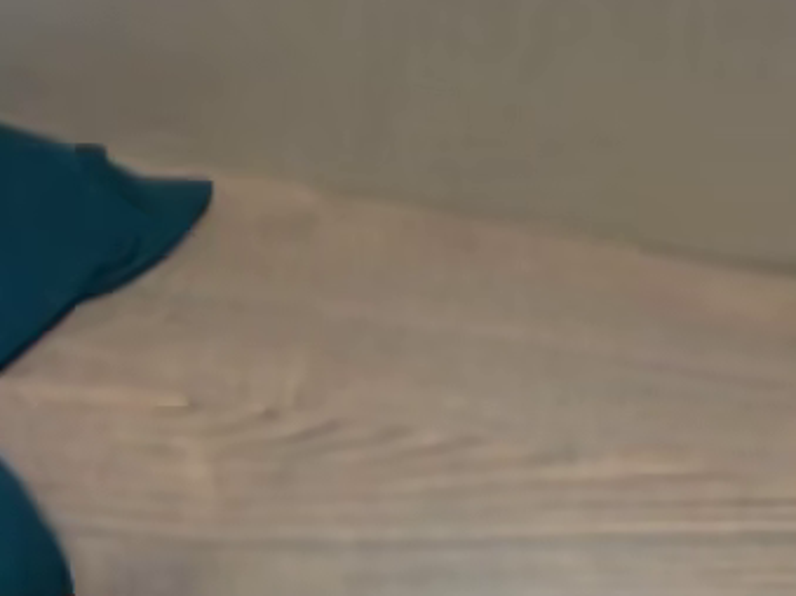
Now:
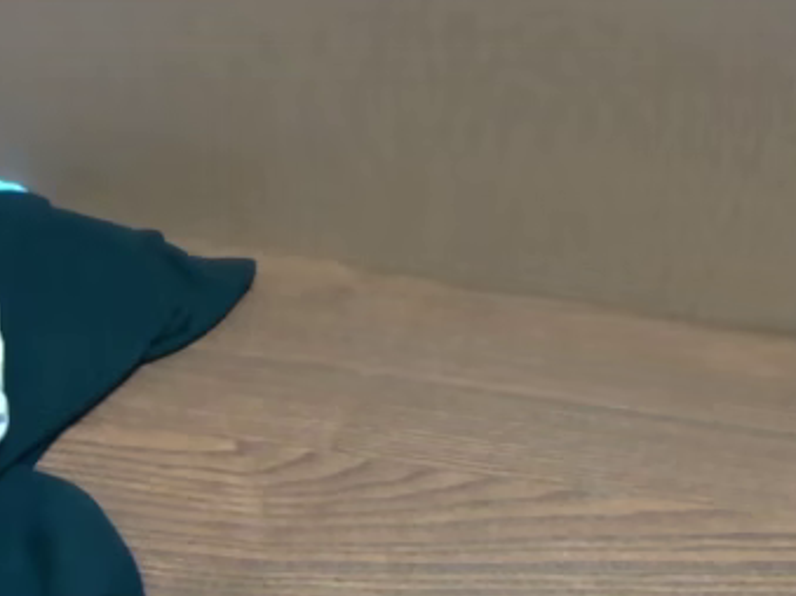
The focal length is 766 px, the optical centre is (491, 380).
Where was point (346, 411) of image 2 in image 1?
[311, 359]
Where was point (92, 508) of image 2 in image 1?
[12, 482]
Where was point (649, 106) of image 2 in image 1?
[654, 15]
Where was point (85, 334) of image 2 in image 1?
[10, 269]
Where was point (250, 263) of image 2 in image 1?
[206, 186]
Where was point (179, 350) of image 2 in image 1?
[122, 287]
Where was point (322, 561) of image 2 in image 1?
[281, 539]
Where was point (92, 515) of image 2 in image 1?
[12, 490]
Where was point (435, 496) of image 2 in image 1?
[409, 459]
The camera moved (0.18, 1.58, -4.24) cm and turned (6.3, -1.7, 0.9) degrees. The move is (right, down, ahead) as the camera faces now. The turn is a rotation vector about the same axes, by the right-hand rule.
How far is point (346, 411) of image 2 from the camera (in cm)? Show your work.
Same point in image 1: (311, 359)
Lens distortion: small
Corrected for the turn = (311, 359) rotated by (-6.3, 1.7, -0.9) degrees = (335, 446)
Parallax in y = 446 − 411 = 35 px
Pixels from centre = 446 − 380 = 66 px
Depth = (focal length × move down − pixels from centre × move ahead) / parallax = (766 × 1.58 − 66 × (-4.24)) / 35 = (1210.28 − (-279.84)) / 35 = 1490.12 / 35 = 42.6 cm
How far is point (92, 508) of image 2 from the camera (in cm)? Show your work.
Same point in image 1: (12, 482)
Lens distortion: small
Corrected for the turn = (12, 482) rotated by (-6.3, 1.7, -0.9) degrees = (36, 574)
Parallax in y = 574 − 508 = 66 px
Pixels from centre = 574 − 380 = 194 px
Depth = (focal length × move down − pixels from centre × move ahead) / parallax = (766 × 1.58 − 194 × (-4.24)) / 66 = (1210.28 − (-822.56)) / 66 = 2032.84 / 66 = 30.8 cm
